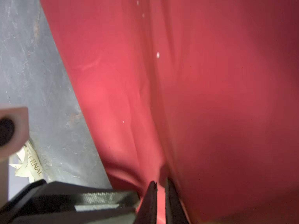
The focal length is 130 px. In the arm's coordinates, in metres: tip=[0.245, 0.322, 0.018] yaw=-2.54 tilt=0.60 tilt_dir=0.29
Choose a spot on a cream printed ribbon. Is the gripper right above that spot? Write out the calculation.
Cream printed ribbon: at (32, 164)
Spot straight below the gripper: (161, 185)
Error right in the image ~ -0.315 m
Error up in the image ~ -0.103 m (measured in the arm's xy plane; from this camera angle, the point appears above the landing spot)
Image right, in the arm's axes = (cos(yaw), sin(yaw)) = (cos(-2.54), sin(-2.54)) = (-0.824, -0.566)
Image up, in the arm's axes = (-sin(yaw), cos(yaw)) = (0.566, -0.824)
Move = error right * image right + error up * image up = -0.315 * (-0.824, -0.566) + (-0.103) * (0.566, -0.824) = (0.201, 0.263) m
Goal = tip + move = (0.245, 0.322) + (0.201, 0.263) = (0.446, 0.585) m
Length of the move = sqrt(0.201**2 + 0.263**2) = 0.331 m
Lined up (within 0.02 m)? 0.331 >= 0.02, so no
